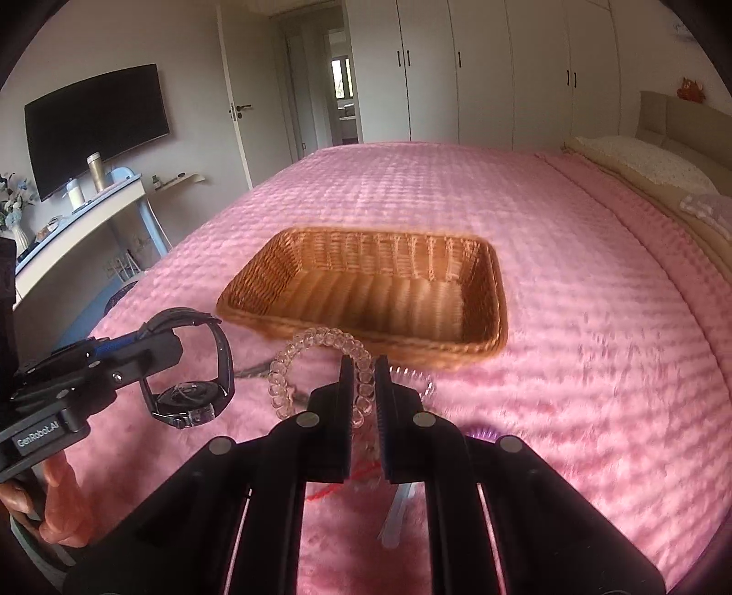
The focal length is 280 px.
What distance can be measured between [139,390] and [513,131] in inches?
90.72

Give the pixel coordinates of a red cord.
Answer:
(335,487)

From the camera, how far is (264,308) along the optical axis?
13.18 inches

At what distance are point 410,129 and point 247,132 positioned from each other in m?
1.334

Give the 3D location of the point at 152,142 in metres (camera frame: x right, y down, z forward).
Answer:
(-1.350, -0.989, 1.199)

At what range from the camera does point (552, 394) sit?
218mm

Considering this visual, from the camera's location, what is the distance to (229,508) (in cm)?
4.8

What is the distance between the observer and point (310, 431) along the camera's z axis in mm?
72

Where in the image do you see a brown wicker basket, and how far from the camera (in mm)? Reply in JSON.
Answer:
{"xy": [380, 293], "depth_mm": 346}

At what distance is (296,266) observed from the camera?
0.403 meters

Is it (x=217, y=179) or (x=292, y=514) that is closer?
(x=292, y=514)

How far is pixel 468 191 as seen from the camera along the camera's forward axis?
0.629 metres

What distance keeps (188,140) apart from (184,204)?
47.7 cm

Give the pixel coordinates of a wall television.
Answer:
[96,128]

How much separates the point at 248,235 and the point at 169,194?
150.5cm

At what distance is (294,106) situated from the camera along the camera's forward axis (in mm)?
3173

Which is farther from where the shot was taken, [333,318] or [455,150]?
[455,150]

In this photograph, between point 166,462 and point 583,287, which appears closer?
point 166,462

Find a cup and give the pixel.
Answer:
(96, 172)

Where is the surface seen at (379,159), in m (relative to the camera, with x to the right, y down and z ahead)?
(0.054, -0.506, 0.946)

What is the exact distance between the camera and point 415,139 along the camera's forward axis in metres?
1.818

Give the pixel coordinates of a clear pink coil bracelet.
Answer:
[316, 348]
